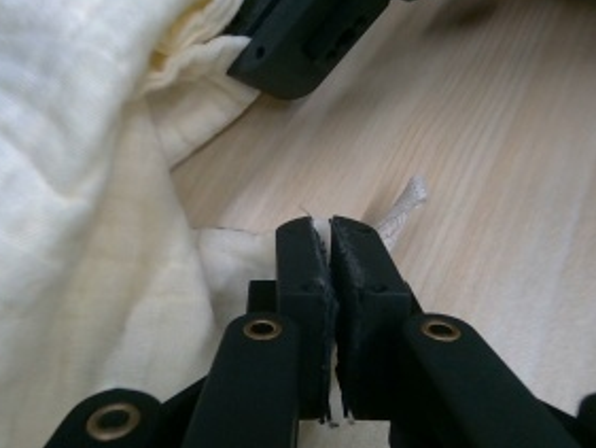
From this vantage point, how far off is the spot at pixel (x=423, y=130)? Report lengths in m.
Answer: 0.148 meters
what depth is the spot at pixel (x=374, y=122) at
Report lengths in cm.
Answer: 14.9 centimeters
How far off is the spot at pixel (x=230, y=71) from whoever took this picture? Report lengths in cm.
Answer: 12.1 centimeters
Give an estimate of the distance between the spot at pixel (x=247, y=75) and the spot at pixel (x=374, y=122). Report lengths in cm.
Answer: 4.9 centimeters
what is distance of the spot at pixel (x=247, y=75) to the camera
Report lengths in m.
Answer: 0.118 meters
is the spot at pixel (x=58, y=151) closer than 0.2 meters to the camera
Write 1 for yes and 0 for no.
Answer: 1
